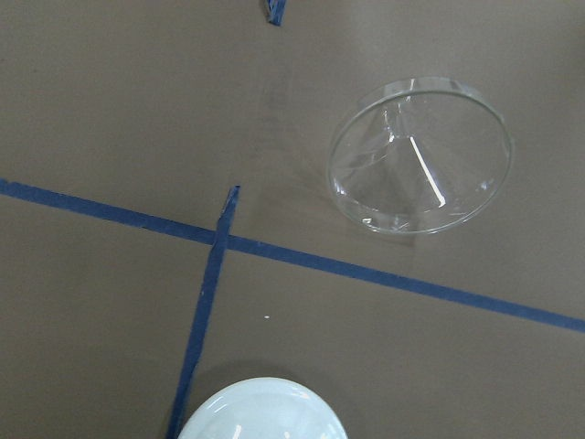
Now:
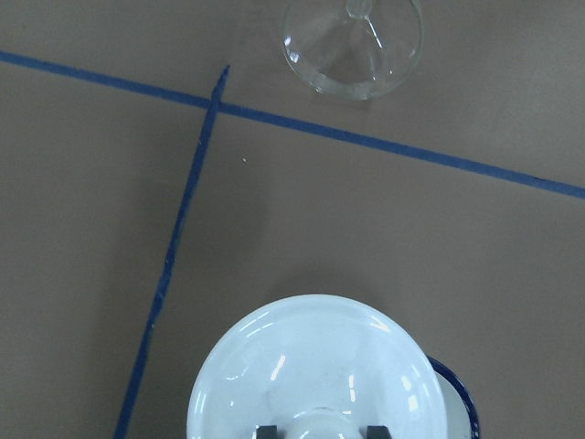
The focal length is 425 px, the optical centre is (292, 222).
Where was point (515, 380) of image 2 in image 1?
out of view
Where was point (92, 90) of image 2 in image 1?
[33, 216]
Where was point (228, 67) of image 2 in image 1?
[237, 187]
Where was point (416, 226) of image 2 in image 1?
[481, 392]
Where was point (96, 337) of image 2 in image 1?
out of view
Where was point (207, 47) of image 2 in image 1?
[210, 160]
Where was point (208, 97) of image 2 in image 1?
[213, 228]
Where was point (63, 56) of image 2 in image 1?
out of view
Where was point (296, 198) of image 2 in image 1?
[337, 366]
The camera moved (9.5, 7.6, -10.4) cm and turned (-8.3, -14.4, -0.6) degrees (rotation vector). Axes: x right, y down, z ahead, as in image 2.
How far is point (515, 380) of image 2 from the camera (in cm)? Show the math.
Same point in image 1: out of view, so can't triangulate
Depth ≈ 36.5 cm
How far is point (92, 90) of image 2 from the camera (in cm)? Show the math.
Same point in image 1: (33, 216)
Lens distortion: small
With the camera's turn undone = (33, 216) rotated by (8.3, 14.4, 0.6) degrees = (161, 156)
Parallax in x = 161 - 92 = 69 px
Pixels from centre = 161 - 292 = -131 px
Depth = (focal length · move right - pixels from centre · move ahead) / parallax = (425 · 9.5 - (-131) · (-10.4)) / 69 = (4037.5 - 1362.4) / 69 = 2675.1 / 69 = 38.8 cm
